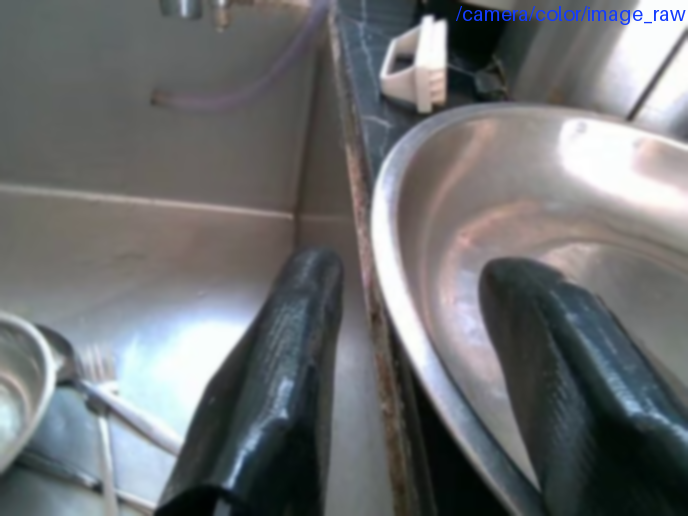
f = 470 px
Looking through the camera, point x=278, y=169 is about 47.5cm away.
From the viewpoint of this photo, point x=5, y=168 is 45.3cm away.
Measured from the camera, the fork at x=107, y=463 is 31.6cm away.
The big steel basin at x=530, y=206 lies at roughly 18.4cm from the camera.
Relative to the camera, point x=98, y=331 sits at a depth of 38.3cm.
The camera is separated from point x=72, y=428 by 32.6cm.
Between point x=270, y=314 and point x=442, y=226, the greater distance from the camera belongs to point x=442, y=226.
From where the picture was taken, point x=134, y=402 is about 34.8cm away.
